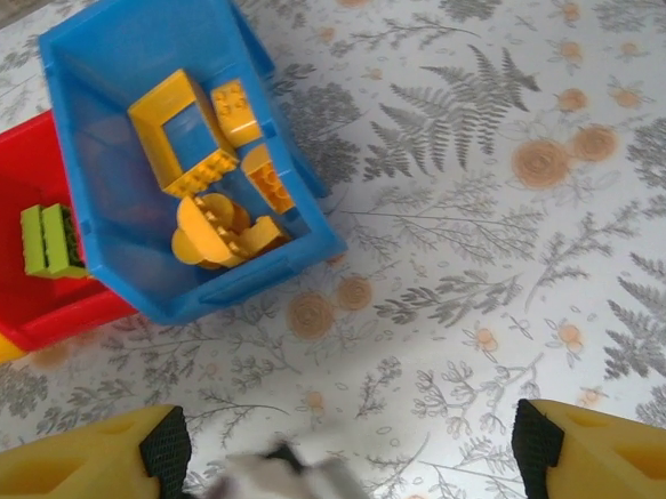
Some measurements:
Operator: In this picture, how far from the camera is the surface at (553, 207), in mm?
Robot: About 329 millimeters.
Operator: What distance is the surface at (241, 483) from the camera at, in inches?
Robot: About 6.6 inches.
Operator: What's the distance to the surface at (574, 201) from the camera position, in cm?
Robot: About 32.6 centimeters.
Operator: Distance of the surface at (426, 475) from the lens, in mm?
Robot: About 317 millimeters.
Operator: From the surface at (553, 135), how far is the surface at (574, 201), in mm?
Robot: About 55 millimeters.
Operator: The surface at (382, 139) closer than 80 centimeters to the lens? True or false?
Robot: True.
